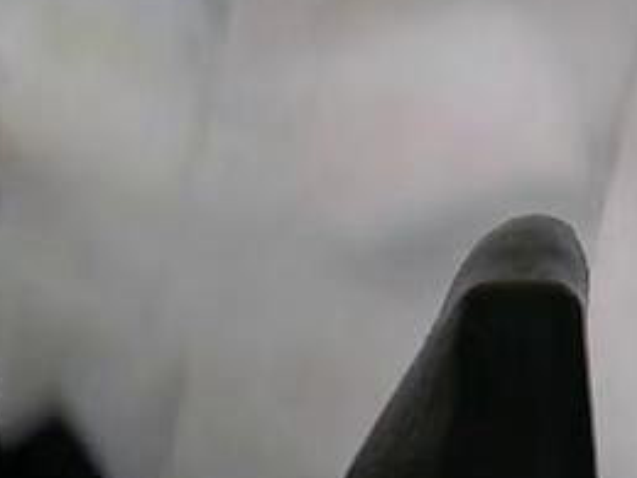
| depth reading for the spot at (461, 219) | 720mm. |
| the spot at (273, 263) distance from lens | 755mm. |
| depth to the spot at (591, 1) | 720mm. |
